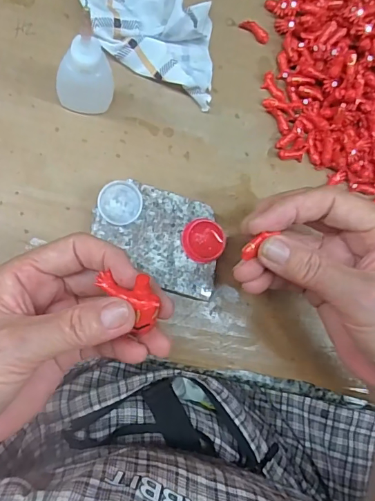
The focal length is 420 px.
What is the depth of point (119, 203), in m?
0.256
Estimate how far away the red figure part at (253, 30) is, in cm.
29.8
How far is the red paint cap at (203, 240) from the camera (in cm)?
26.5
